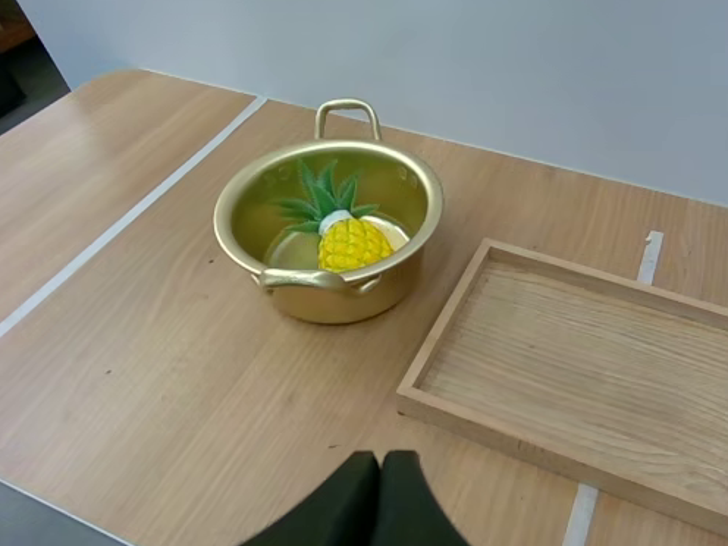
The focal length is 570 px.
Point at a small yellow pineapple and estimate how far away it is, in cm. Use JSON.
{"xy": [352, 242], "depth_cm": 40.8}
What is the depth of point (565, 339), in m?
0.412
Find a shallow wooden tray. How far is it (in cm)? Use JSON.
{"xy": [683, 404], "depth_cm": 37.8}
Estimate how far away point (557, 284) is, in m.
0.446
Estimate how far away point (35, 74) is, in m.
2.077
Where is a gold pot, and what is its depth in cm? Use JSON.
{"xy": [395, 182], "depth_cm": 46.2}
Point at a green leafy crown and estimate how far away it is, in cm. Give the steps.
Position in the image: (328, 198)
Endpoints: (279, 206), (357, 179)
Size in the image = sqrt((357 - 279)^2 + (206 - 179)^2) = 83 px
Real size ≈ 6.8 cm
Distance from the camera = focal length * real size / size in the image = 570 * 6.8 / 83 = 46.7 cm
